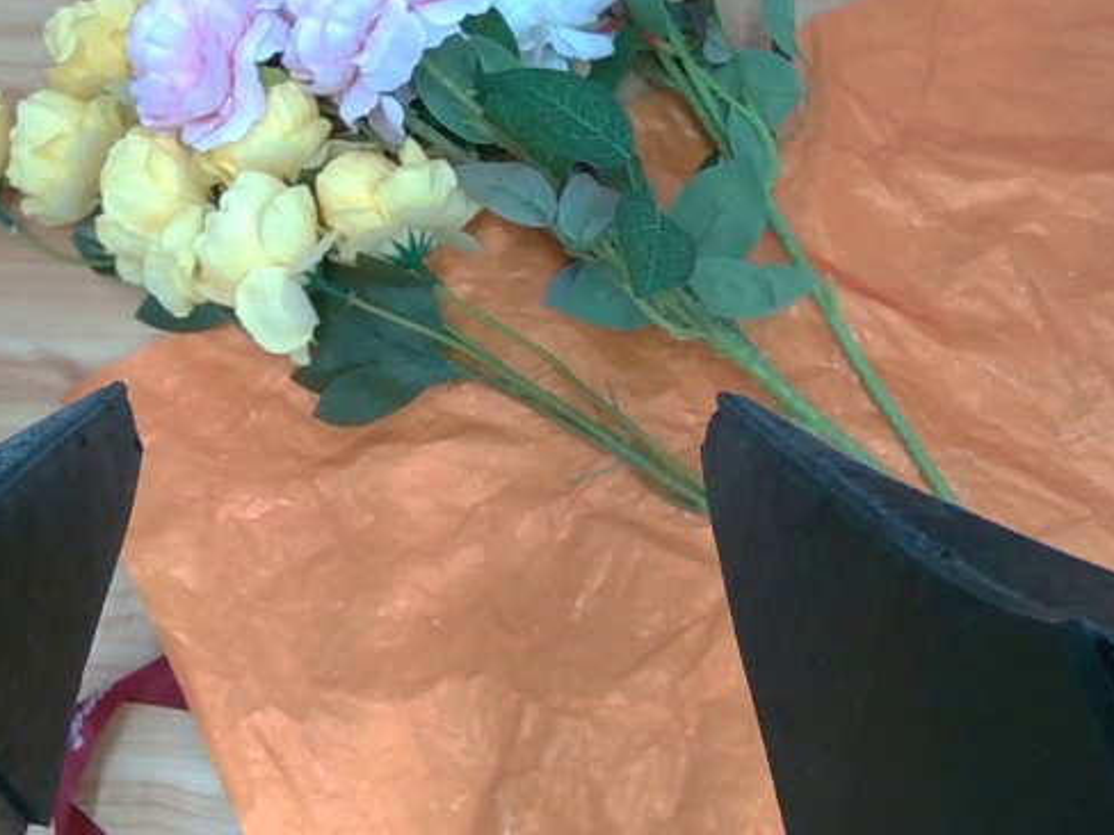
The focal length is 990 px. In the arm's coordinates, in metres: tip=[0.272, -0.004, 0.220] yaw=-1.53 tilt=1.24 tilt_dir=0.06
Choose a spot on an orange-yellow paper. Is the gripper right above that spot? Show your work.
Orange-yellow paper: at (1078, 185)
Going straight down, the gripper lands at: (443, 553)
Offset right in the image: about 0.243 m
Offset up in the image: about 0.135 m
Image right, in the arm's axes = (cos(yaw), sin(yaw)) = (cos(-1.53), sin(-1.53)) = (0.041, -0.999)
Image up, in the arm's axes = (-sin(yaw), cos(yaw)) = (0.999, 0.041)
Move = offset right * image right + offset up * image up = 0.243 * (0.041, -0.999) + 0.135 * (0.999, 0.041) = (0.145, -0.237) m
New position = tip + move = (0.272, -0.004) + (0.145, -0.237) = (0.417, -0.241) m
Distance to move = sqrt(0.145^2 + (-0.237)^2) = 0.278 m
Lined up (within 0.02 m)? 0.278 >= 0.02, so no
